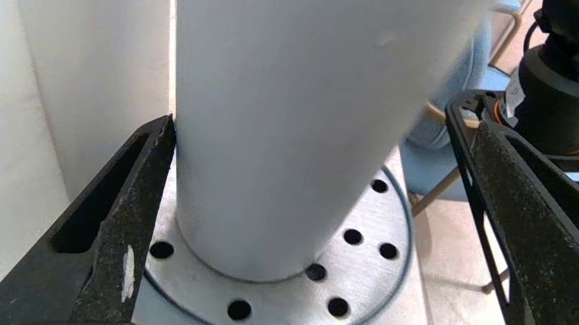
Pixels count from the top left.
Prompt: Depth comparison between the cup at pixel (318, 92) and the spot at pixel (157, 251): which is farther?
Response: the spot at pixel (157, 251)

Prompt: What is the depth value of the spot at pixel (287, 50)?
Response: 7.6 cm

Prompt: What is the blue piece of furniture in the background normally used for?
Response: It looks like a chair, which is normally used for sitting on.

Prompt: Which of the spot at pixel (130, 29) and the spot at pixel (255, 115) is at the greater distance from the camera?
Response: the spot at pixel (130, 29)

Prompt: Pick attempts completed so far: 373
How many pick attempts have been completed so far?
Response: 373 pick attempts

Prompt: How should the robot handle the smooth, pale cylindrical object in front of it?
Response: Grip it gently around its sides and keep it upright as it is lifted.

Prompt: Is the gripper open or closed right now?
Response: The gripper is open, with its two dark fingers spread wide apart.

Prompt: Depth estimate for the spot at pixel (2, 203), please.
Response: 10.4 cm

